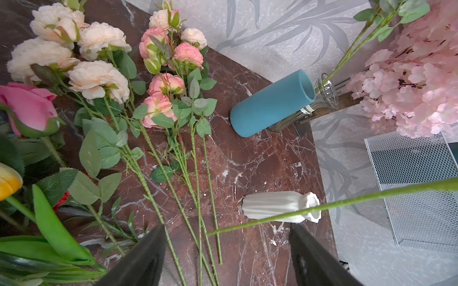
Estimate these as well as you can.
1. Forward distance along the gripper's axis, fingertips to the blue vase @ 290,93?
That'd be 28.3 centimeters.
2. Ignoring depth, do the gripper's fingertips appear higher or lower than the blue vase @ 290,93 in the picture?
The gripper's fingertips are lower in the picture.
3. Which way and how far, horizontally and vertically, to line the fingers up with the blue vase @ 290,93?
Translate 13.1 centimeters right and 2.1 centimeters up.
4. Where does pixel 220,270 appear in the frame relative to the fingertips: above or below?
Pixel 220,270 appears below the fingertips in the frame.
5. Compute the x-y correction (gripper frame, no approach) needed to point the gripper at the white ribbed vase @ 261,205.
Go 7.9 centimeters right and 20.7 centimeters down.
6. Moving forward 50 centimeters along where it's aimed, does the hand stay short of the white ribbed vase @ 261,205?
no
